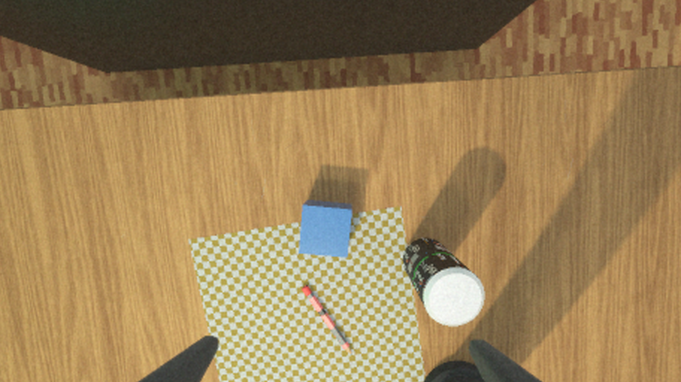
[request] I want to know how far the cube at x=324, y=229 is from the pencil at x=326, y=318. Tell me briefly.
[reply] Somewhere around 12.5 cm.
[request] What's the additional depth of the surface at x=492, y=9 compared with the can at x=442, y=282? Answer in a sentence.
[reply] That's about 60.3 cm.
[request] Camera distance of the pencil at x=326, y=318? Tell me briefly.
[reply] Around 46.6 cm.
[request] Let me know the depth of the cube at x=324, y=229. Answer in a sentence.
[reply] The depth is 41.3 cm.
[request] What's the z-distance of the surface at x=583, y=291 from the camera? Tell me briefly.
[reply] 46.8 cm, roughly.
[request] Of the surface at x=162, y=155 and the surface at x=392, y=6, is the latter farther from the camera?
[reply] yes
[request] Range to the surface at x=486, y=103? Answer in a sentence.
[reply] That's 45.1 cm.
